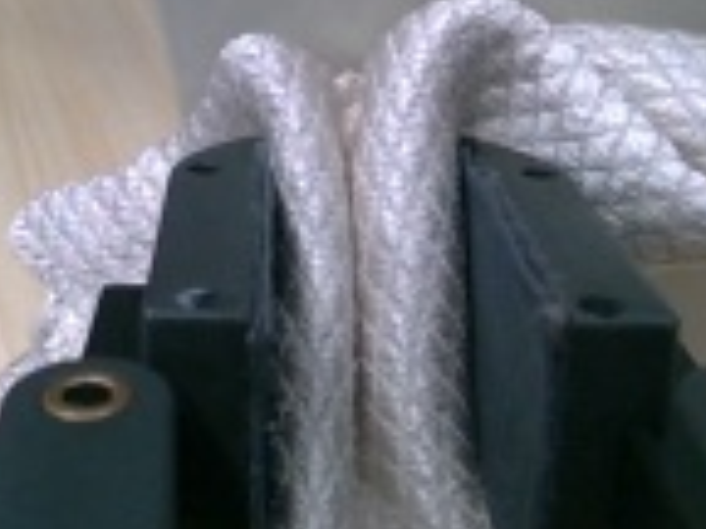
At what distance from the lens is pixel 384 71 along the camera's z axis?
93 mm

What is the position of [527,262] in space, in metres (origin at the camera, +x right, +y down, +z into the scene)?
(0.012, 0.000, 0.079)

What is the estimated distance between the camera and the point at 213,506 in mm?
76

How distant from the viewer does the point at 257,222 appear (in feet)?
0.27

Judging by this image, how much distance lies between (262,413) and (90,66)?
0.28 meters

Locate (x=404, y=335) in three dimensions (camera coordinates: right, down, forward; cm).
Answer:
(0.4, 0.6, 8.8)

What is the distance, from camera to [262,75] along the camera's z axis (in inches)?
3.64

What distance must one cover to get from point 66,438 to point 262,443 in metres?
0.02

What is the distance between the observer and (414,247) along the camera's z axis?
3.54 inches

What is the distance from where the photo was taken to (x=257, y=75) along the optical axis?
9.3 cm

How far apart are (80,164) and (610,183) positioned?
0.748 feet

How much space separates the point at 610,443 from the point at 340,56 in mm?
43

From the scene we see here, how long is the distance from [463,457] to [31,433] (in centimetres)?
3.6

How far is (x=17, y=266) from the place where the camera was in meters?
0.28

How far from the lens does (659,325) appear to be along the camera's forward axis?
0.236 ft

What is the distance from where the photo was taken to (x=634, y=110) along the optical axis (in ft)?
0.32

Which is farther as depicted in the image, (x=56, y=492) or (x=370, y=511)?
(x=370, y=511)

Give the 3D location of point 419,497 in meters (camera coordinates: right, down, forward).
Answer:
(0.005, 0.018, 0.085)
